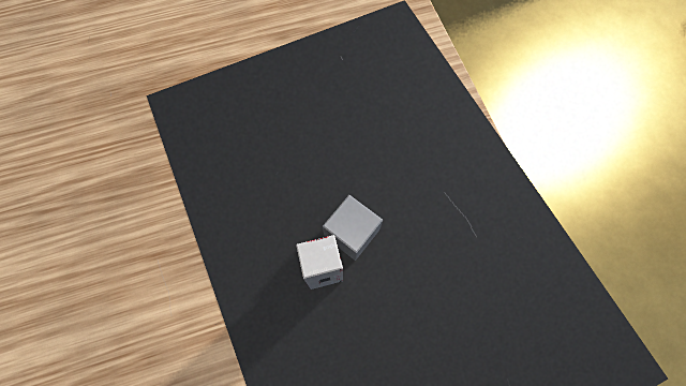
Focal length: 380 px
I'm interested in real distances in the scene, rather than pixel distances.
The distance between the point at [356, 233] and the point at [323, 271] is 4.8 centimeters.
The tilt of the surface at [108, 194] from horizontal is 0 degrees.
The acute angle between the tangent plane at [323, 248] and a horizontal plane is 0 degrees.
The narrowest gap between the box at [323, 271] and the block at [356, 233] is 0.5 centimeters.
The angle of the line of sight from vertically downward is 21 degrees.
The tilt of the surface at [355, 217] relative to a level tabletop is 0 degrees.
